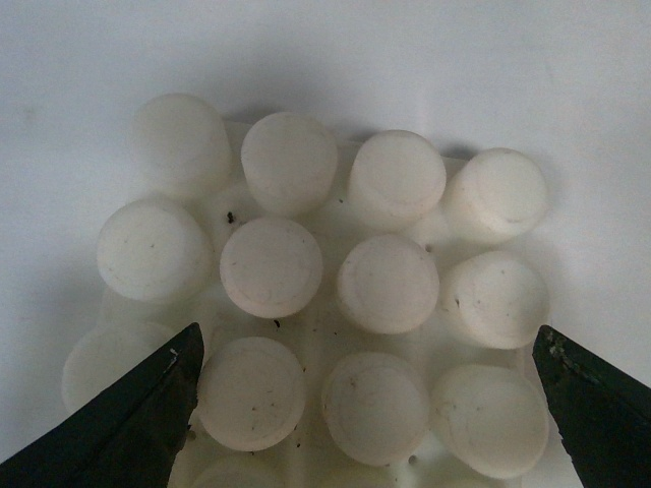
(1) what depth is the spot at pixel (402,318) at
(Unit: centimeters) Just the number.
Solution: 10.3
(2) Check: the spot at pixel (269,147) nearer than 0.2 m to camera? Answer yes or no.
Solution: Yes.
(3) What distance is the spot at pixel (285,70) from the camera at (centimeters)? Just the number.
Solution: 14.5
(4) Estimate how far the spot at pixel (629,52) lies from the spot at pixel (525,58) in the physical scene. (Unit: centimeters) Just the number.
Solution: 4.3
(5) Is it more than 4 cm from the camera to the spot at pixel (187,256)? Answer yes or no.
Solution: Yes.
